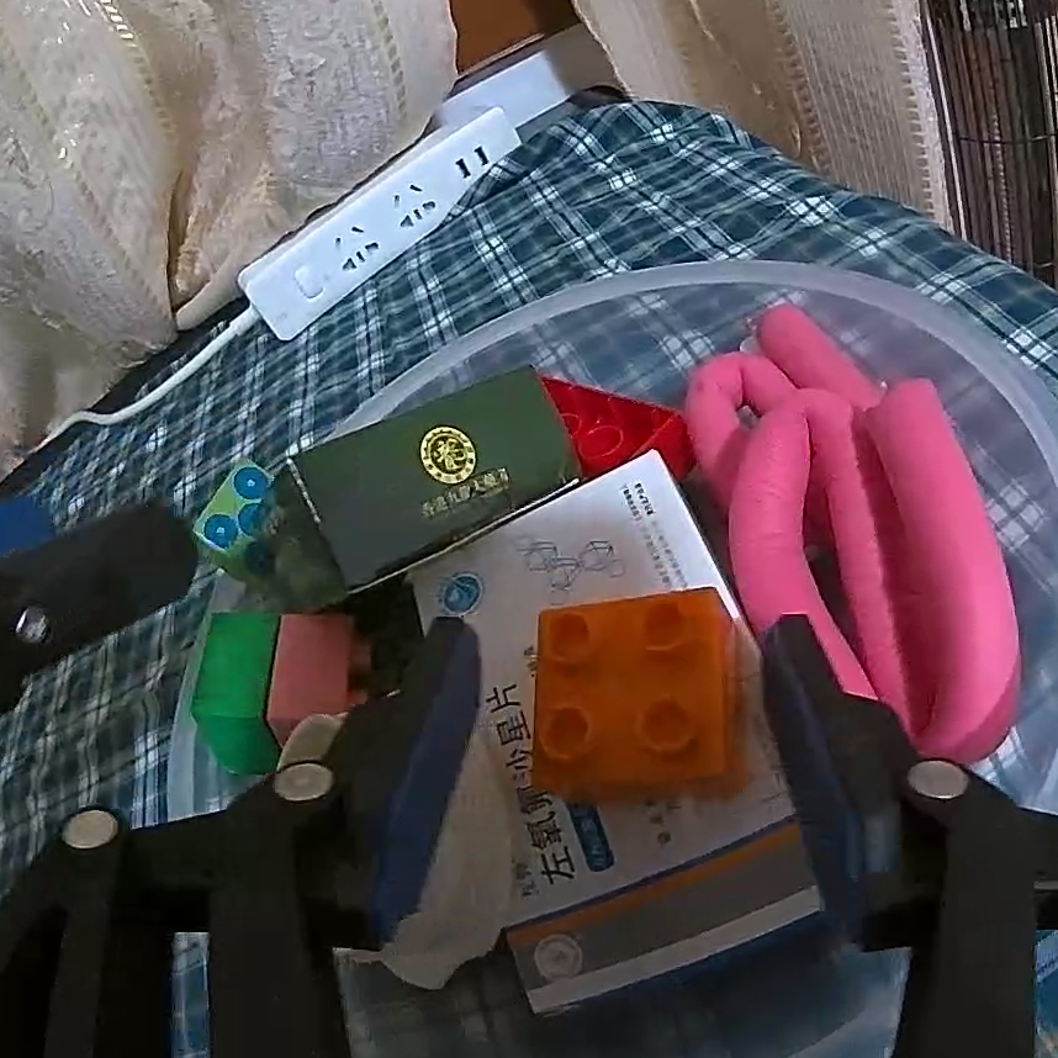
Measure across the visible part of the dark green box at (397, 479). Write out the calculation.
Real size ≈ 3.1 cm
Opposite edges: (370, 423), (434, 556)
Size in the image = √((434 − 370)² + (556 − 423)²) = 148 px
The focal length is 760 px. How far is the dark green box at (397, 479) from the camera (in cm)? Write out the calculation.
Distance from the camera = focal length × real size ÷ size in the image = 760 × 3.1 ÷ 148 = 15.9 cm
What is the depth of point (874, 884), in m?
0.06
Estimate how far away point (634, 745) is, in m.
0.11
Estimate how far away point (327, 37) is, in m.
0.32
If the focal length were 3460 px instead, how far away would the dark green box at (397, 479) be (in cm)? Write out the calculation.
Distance from the camera = focal length × real size ÷ size in the image = 3460 × 3.1 ÷ 148 = 72.5 cm
